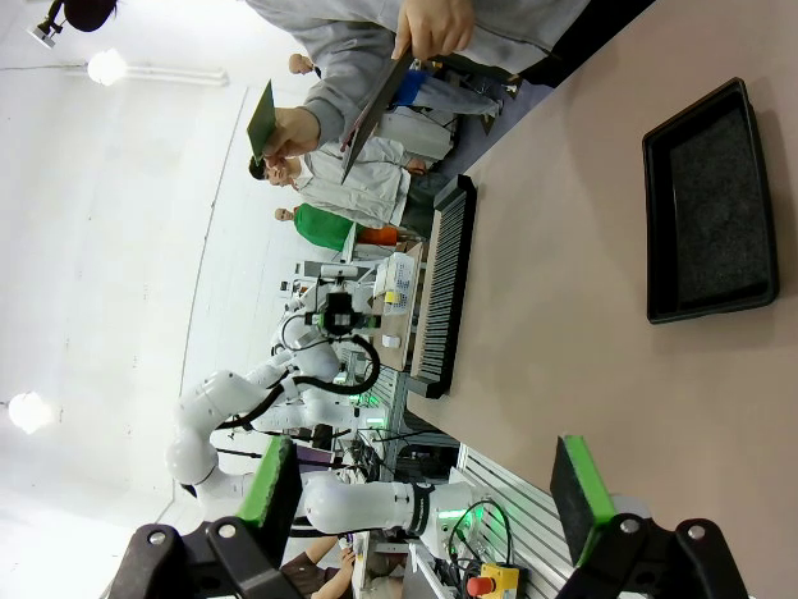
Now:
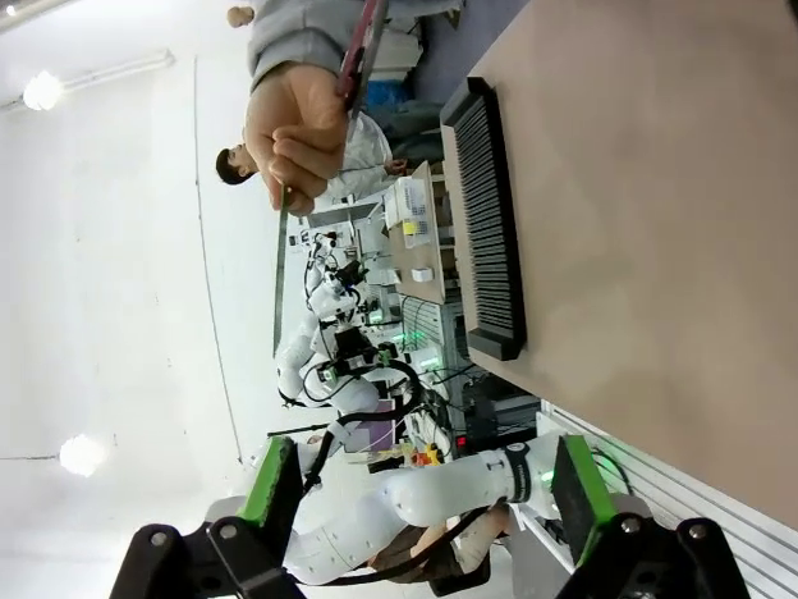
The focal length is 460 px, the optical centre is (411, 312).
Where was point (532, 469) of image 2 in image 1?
[432, 505]
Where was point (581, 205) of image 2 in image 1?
[507, 282]
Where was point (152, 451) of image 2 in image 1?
[93, 438]
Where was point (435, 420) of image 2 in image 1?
[366, 477]
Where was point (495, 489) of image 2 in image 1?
[395, 519]
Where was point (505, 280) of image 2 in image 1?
[444, 336]
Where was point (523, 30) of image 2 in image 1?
[506, 146]
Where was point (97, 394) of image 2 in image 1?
[59, 366]
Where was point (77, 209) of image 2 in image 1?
[97, 188]
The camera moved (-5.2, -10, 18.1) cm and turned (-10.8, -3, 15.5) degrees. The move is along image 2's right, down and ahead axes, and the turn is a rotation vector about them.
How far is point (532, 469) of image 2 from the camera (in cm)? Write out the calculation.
Match in image 1: (432, 505)
Lens distortion: too large to triangulate
Depth by eye: about 87.7 cm
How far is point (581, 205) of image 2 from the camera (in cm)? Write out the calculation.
Match in image 1: (507, 282)
Lens distortion: too large to triangulate
Depth by eye: about 53.3 cm
